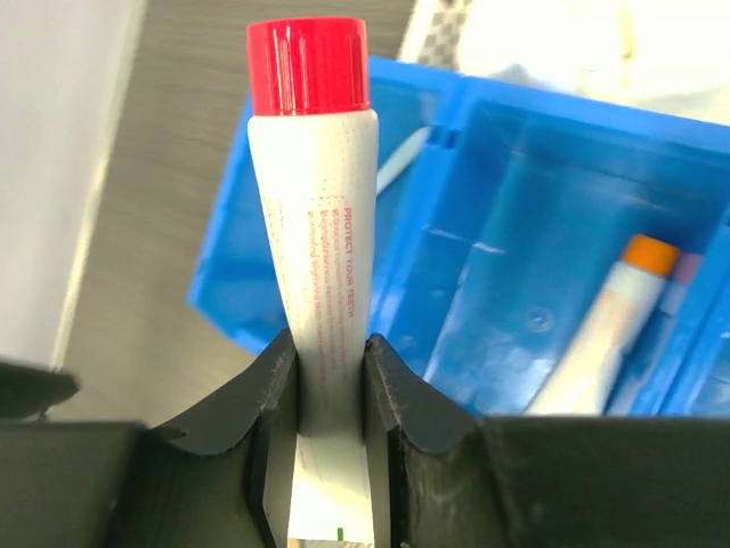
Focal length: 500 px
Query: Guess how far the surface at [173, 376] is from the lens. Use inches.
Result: 20.9 in.
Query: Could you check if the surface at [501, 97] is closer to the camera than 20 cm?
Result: No.
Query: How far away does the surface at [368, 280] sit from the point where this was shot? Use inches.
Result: 4.9 in.
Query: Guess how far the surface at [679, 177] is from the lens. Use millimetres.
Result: 287 mm.
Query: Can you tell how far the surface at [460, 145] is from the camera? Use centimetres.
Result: 28.5 cm.
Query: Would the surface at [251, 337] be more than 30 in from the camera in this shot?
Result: No.
